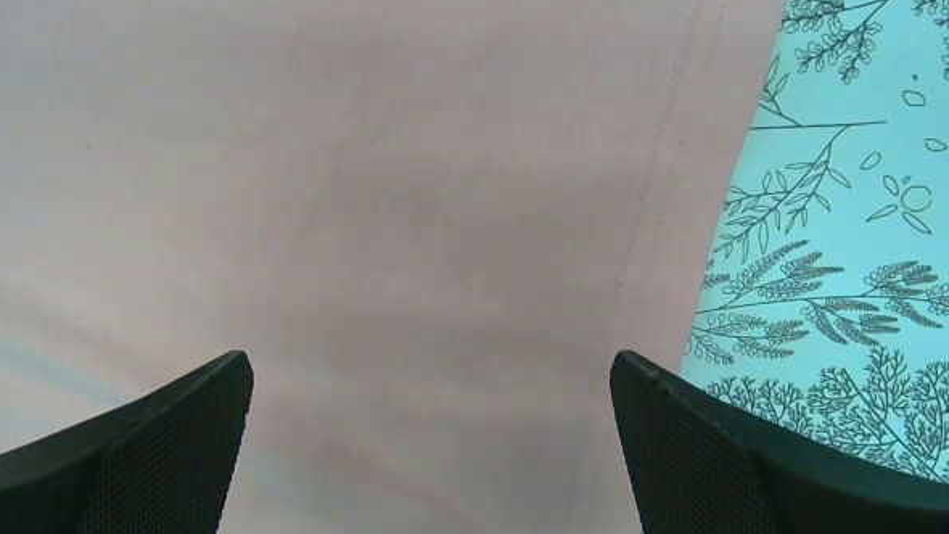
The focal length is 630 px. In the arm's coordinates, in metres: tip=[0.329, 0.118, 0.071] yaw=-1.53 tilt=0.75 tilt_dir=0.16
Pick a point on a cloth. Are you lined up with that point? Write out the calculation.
Cloth: at (404, 214)
Going straight down, the gripper lands at: (451, 321)
Gap right in the image ≈ -0.016 m
Gap up in the image ≈ 0.035 m
Image right, in the arm's axes = (cos(yaw), sin(yaw)) = (cos(-1.53), sin(-1.53)) = (0.041, -0.999)
Image up, in the arm's axes = (-sin(yaw), cos(yaw)) = (0.999, 0.041)
Move = gap right · image right + gap up · image up = -0.016 · (0.041, -0.999) + 0.035 · (0.999, 0.041) = (0.034, 0.017) m
New position = tip + move = (0.329, 0.118) + (0.034, 0.017) = (0.363, 0.135) m
Distance to move = √(0.034² + 0.017²) = 0.038 m
Lined up (within 0.02 m)? 0.038 ≥ 0.02, so no
